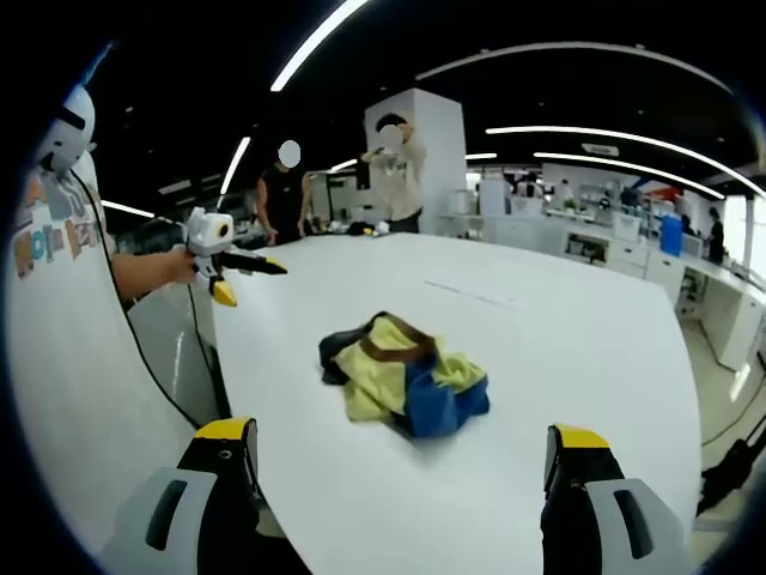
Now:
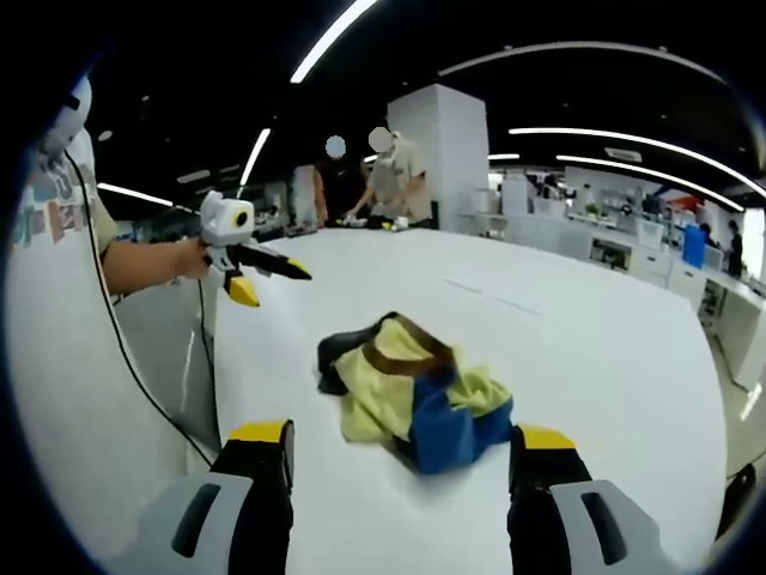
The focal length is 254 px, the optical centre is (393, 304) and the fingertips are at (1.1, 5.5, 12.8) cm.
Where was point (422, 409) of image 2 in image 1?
[412, 387]
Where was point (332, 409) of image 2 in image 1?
[335, 396]
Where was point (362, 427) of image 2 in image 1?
[363, 407]
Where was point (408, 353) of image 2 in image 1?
[397, 345]
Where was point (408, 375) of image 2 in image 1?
[399, 361]
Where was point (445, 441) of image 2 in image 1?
[433, 412]
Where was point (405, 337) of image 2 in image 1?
[394, 331]
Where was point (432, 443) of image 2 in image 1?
[423, 414]
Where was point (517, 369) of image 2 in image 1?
[496, 359]
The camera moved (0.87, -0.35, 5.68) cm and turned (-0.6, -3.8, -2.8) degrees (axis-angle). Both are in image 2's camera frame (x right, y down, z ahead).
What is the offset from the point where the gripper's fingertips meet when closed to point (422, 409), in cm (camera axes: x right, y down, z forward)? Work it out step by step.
Match in image 1: (412, 387)
Lens distortion: too large to triangulate
Depth: about 21.5 cm
Right of the camera: about 2.7 cm
Down from the camera: about 9.5 cm
From the fingertips = (right, down, depth) - fingertips = (2.7, 9.5, 21.5) - (1.1, 5.5, 12.8) = (1.6, 4.0, 8.7) cm
Between the fingers? no
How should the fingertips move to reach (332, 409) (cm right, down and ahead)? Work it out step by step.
Match in image 1: (335, 396)
Lens distortion: small
With the camera's turn undone = (335, 396) rotated by (0.6, 3.8, 2.8) degrees = (348, 389)
Parallax in y = 389 - 409 = -20 px
Pixels from centre = 389 - 304 = 85 px
Depth = (focal length * move down - pixels from centre * move ahead) / parallax = (254 * (-0.35) - 85 * 5.68) / (-20) = (-88.9 - 482.8) / (-20) = -571.7 / (-20) = 28.6 cm
Right of the camera: about -7.5 cm
Down from the camera: about 12.8 cm
From the fingertips = (right, down, depth) - fingertips = (-7.5, 12.8, 28.6) - (1.1, 5.5, 12.8) = (-8.6, 7.3, 15.8) cm
Between the fingers? no
